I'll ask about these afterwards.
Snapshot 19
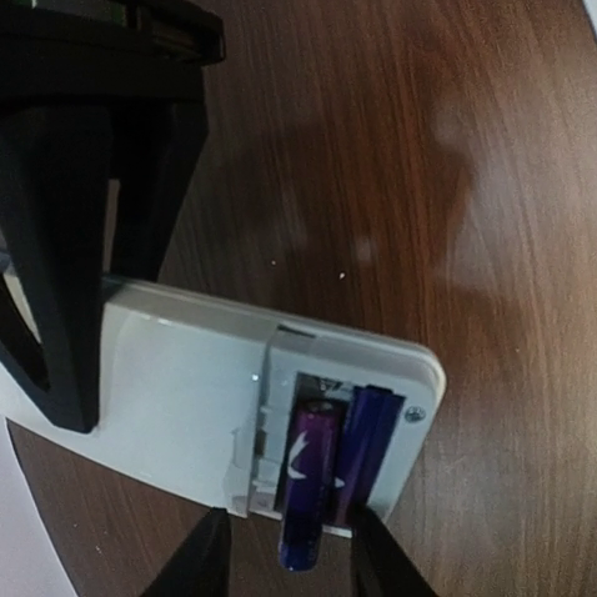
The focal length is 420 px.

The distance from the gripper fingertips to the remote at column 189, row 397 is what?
4.1 centimeters
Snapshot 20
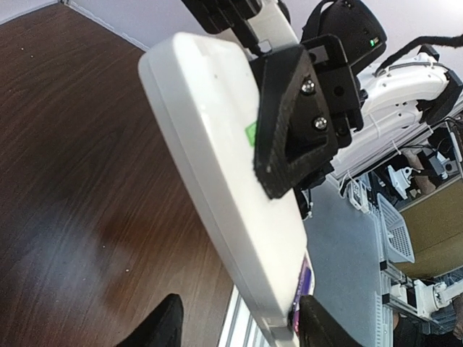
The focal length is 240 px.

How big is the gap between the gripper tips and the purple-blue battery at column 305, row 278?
3.8 centimeters
